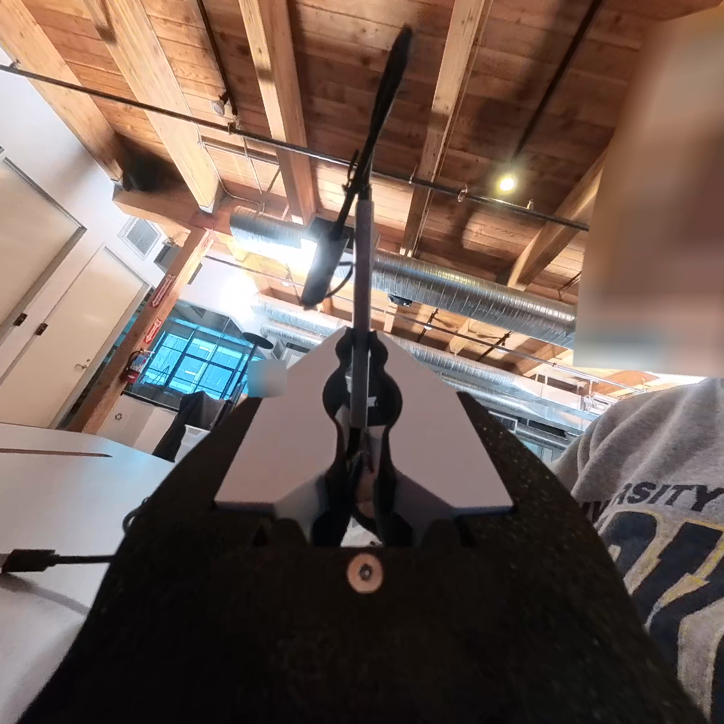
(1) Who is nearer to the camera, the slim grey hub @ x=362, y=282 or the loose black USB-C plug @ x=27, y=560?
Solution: the slim grey hub
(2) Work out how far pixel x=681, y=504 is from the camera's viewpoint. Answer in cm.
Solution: 20 centimetres
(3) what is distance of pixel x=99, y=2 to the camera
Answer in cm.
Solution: 206 centimetres
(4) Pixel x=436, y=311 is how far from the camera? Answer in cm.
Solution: 476 centimetres
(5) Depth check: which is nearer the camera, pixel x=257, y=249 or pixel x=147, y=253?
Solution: pixel x=257, y=249
